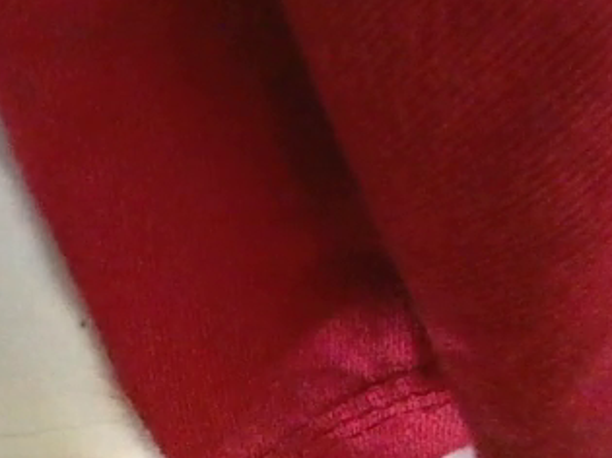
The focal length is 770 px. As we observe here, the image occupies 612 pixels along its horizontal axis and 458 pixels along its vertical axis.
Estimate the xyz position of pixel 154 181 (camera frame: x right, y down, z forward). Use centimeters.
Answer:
(-1.4, -0.4, 7.1)

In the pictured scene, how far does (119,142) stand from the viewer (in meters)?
0.068

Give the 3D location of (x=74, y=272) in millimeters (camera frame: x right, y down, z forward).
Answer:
(-23, 4, 72)

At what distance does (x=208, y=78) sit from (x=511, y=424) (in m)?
0.048

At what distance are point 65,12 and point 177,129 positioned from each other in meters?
0.015

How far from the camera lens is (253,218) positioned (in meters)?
0.079

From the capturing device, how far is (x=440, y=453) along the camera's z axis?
4.36 inches

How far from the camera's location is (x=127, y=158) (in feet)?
0.226

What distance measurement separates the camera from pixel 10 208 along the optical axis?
0.069 meters

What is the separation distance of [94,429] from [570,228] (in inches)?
2.19

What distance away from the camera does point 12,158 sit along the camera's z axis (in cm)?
6.7

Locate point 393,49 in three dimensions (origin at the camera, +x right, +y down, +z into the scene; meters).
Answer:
(0.006, -0.014, 0.061)

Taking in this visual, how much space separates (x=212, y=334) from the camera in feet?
0.272

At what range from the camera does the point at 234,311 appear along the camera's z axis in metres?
0.083

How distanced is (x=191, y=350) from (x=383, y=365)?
0.087 ft

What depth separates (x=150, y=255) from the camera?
0.246 ft

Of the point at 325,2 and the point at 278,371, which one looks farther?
the point at 278,371

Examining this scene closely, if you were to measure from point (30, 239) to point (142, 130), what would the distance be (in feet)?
0.052
